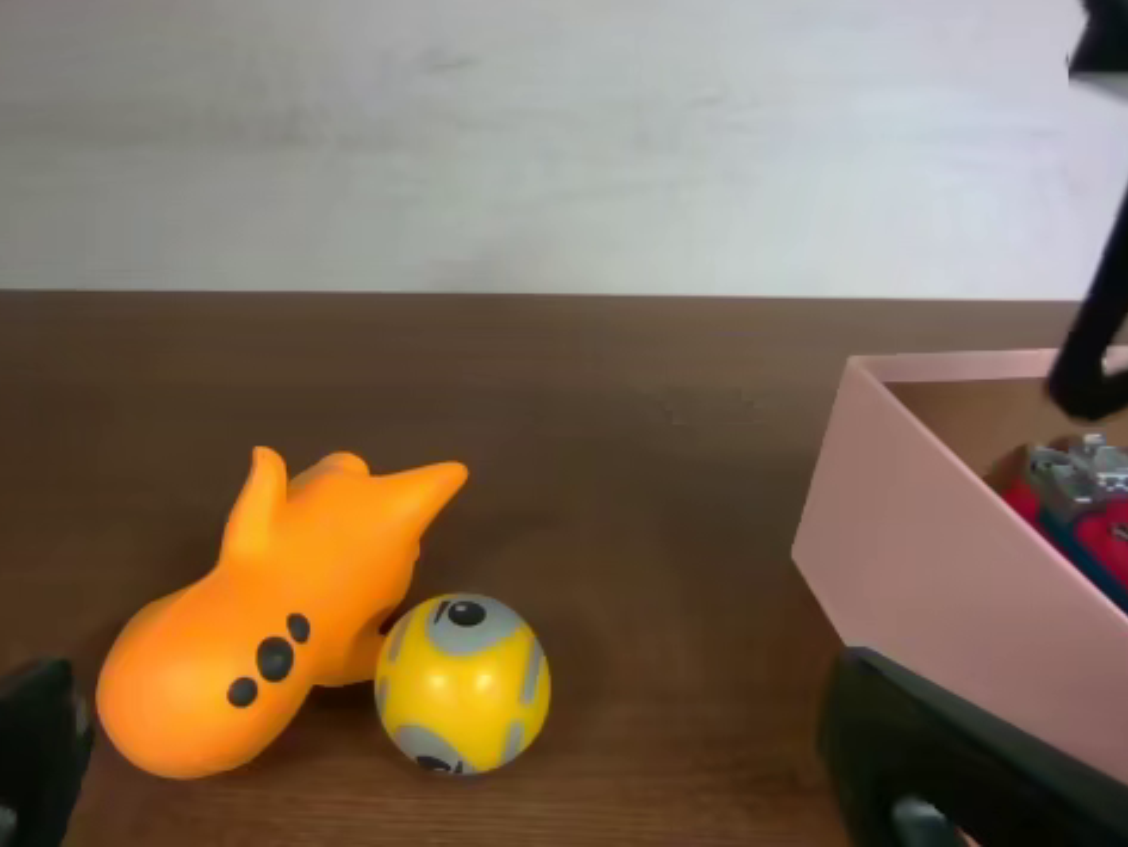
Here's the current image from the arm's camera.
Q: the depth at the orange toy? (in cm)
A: The depth is 25.6cm.
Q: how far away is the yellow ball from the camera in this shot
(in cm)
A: 23.4cm, roughly.
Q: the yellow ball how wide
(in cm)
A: I'd put it at 5.6cm.
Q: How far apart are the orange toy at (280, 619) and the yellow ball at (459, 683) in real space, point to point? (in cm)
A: They're about 6.5cm apart.
